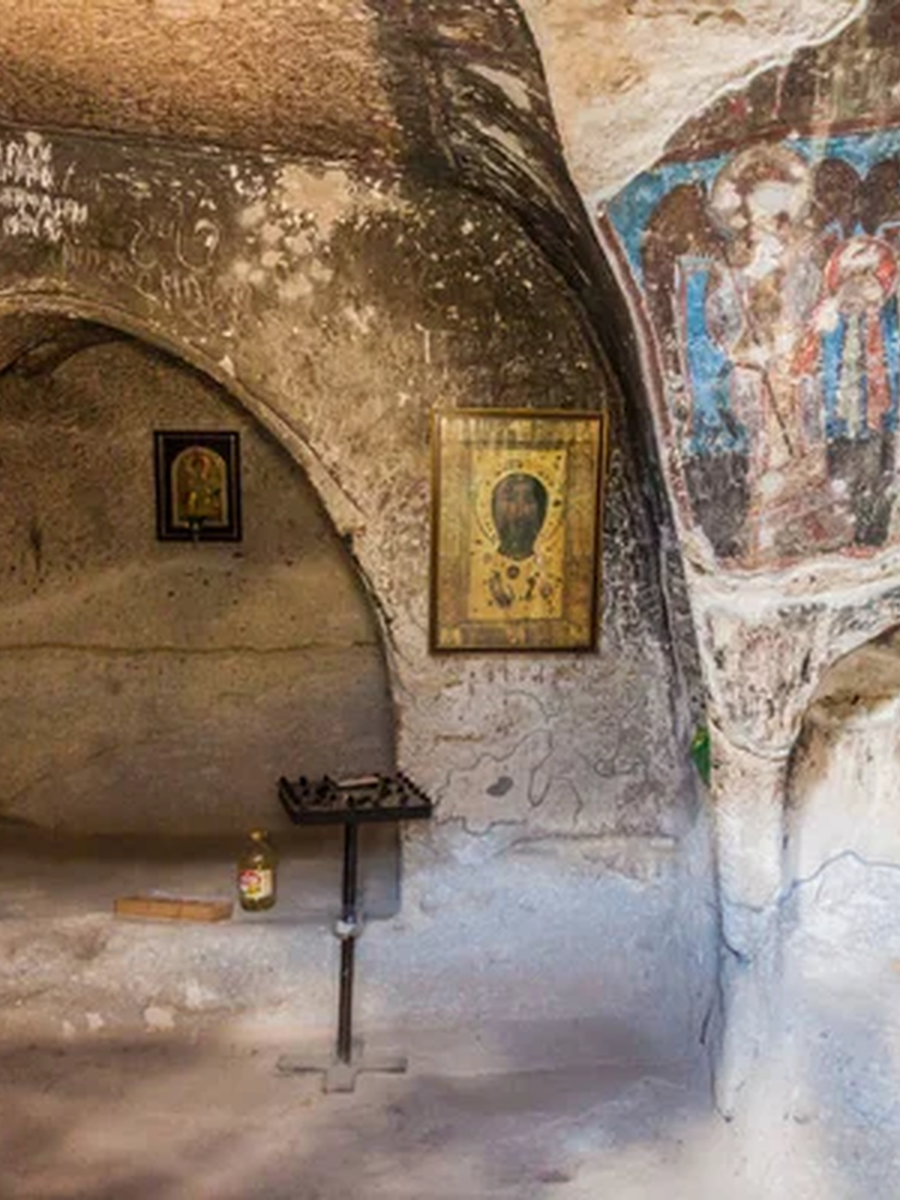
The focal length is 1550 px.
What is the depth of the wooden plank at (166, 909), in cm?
504.7
